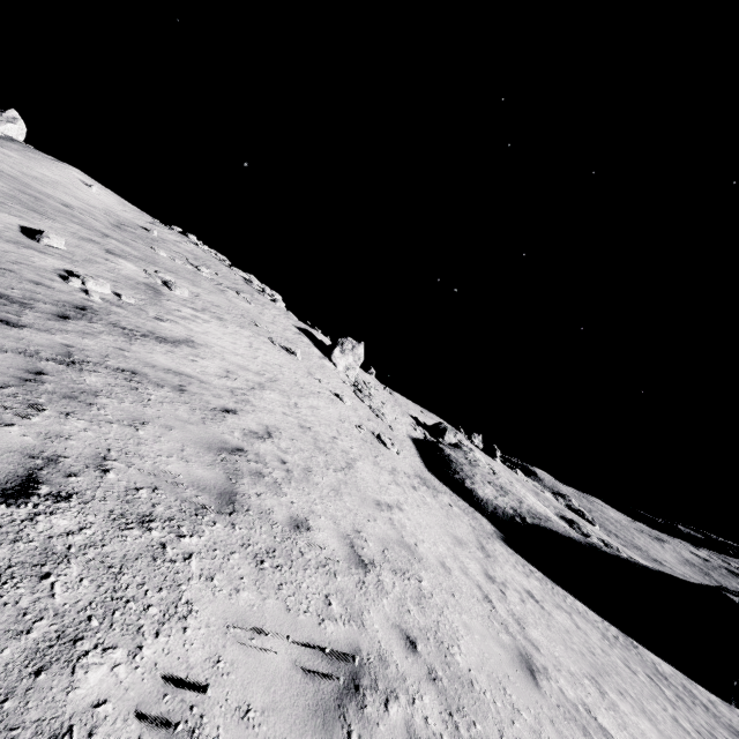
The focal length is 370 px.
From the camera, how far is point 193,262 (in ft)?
101

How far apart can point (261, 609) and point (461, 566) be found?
6853mm

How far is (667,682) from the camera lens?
12820 millimetres

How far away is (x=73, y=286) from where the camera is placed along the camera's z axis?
34.7 feet

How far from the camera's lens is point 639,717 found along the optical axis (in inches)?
273

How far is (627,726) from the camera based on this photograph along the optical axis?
239 inches

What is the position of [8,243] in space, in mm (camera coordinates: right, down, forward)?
(-10399, -3644, 10648)

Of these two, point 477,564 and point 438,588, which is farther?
point 477,564

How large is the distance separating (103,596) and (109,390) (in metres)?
4.07

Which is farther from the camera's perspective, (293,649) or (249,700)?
(293,649)

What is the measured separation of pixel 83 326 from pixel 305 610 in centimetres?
824

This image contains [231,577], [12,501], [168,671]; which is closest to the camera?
[168,671]

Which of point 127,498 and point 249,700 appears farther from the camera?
point 127,498

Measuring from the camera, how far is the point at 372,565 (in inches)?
220

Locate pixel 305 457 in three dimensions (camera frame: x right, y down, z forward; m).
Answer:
(-1.52, 2.10, 8.79)

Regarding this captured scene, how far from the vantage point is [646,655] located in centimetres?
1538

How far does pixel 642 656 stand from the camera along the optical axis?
14.6 meters

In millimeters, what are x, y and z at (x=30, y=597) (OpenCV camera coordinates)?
(-2053, 1381, 2238)

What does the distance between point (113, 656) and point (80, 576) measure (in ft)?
2.11

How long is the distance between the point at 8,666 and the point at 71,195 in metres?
32.9

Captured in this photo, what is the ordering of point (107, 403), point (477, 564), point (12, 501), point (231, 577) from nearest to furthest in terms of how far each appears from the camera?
point (12, 501) < point (231, 577) < point (107, 403) < point (477, 564)

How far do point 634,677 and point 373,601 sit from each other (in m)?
10.5

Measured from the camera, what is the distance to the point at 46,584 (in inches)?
93.2
